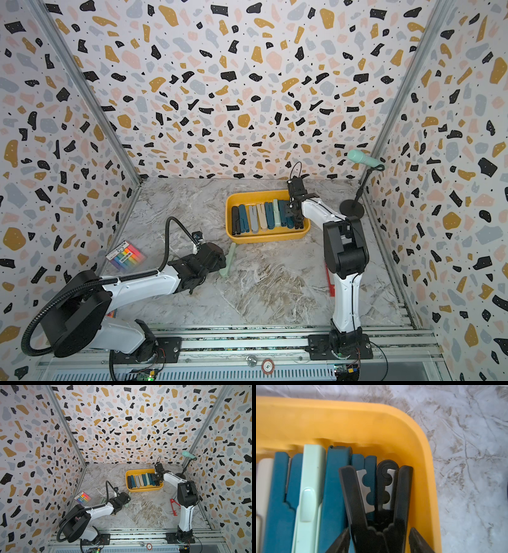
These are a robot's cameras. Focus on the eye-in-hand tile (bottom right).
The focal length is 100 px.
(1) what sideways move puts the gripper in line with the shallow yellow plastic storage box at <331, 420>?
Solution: left: 5 centimetres
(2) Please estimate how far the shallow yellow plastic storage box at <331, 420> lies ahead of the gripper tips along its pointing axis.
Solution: 5 centimetres
